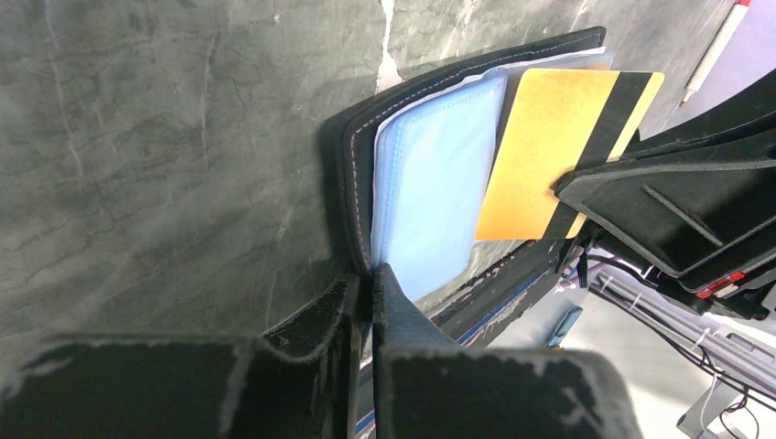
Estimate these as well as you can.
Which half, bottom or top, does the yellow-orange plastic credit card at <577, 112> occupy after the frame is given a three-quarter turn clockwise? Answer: Top.
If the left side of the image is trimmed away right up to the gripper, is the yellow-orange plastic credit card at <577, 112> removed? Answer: No.
